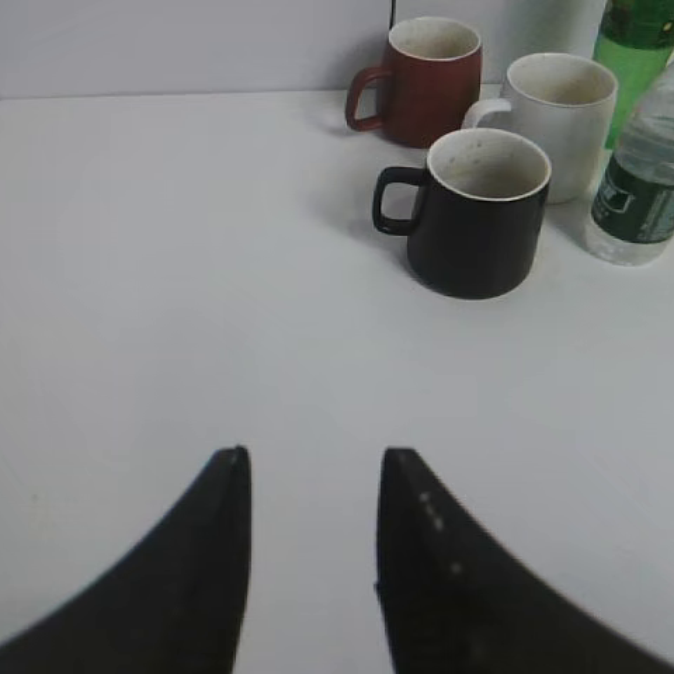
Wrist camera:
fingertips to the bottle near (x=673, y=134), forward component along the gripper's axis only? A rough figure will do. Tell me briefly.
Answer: Approx. 0.35 m.
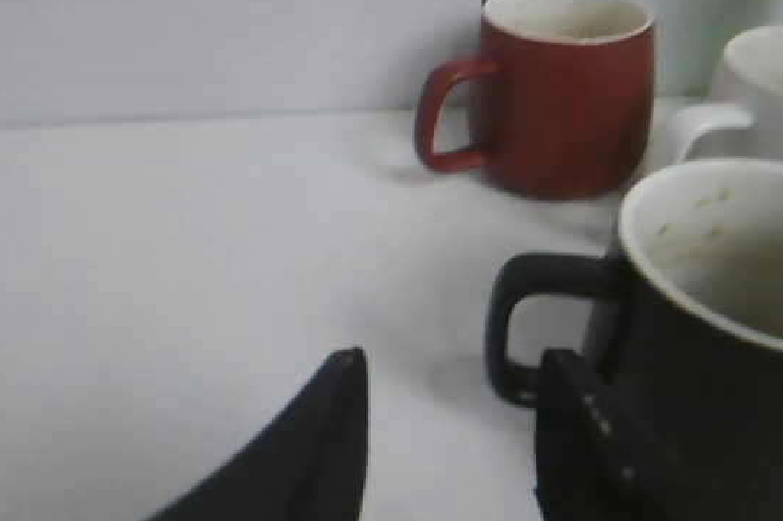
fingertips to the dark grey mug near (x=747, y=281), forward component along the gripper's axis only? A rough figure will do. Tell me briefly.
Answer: Approx. 0.10 m.
